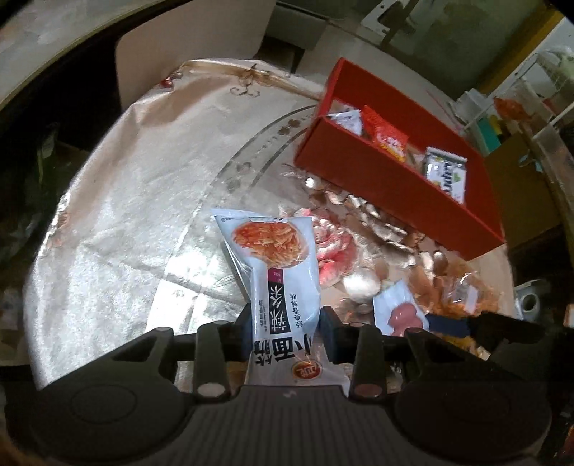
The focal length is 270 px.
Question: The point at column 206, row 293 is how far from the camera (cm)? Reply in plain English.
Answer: In this image, the depth of the point at column 206, row 293 is roughly 19.7cm.

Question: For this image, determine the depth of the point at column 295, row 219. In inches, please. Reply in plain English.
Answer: From the lens, the point at column 295, row 219 is about 6.8in away.

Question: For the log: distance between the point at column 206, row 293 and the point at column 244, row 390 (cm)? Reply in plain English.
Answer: As the crow flies, the point at column 206, row 293 to the point at column 244, row 390 is 14.5cm.

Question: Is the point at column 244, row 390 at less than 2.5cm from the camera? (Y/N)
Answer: N.

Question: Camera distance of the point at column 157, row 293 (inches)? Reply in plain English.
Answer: From where the picture was taken, the point at column 157, row 293 is about 7.3in away.

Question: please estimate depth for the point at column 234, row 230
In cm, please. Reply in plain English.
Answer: The point at column 234, row 230 has a depth from the camera of 15.0cm.

